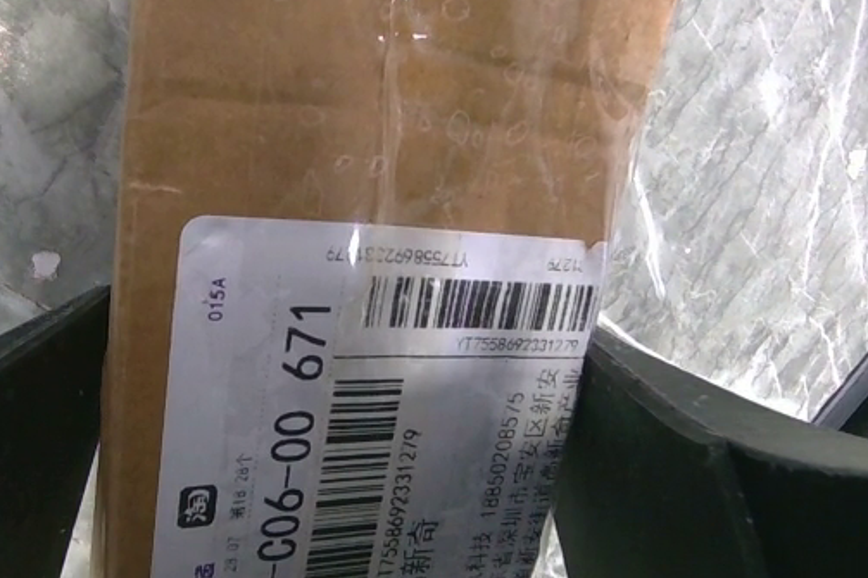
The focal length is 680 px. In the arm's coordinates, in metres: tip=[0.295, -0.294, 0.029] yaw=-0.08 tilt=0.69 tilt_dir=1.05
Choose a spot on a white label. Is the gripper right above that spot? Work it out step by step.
White label: pixel (373, 382)
Going straight down, the gripper lands at: (319, 303)
Offset right in the image ≈ -0.007 m (measured in the arm's xy plane; from this camera angle, the point appears right of the landing spot)
Offset up in the image ≈ 0.009 m (measured in the arm's xy plane; from this camera angle, the point appears below the landing spot)
Image right, in the arm's axes = (cos(yaw), sin(yaw)) = (cos(-0.08), sin(-0.08)) = (0.997, -0.080)
Image up, in the arm's axes = (-sin(yaw), cos(yaw)) = (0.080, 0.997)
Move = offset right × image right + offset up × image up = -0.007 × (0.997, -0.080) + 0.009 × (0.080, 0.997) = (-0.006, 0.010) m
Target = tip + move = (0.295, -0.294) + (-0.006, 0.010) = (0.289, -0.284) m
Distance to move = √((-0.006)² + 0.010²) = 0.012 m
Lined up (within 0.02 m)? 0.012 < 0.02, so yes
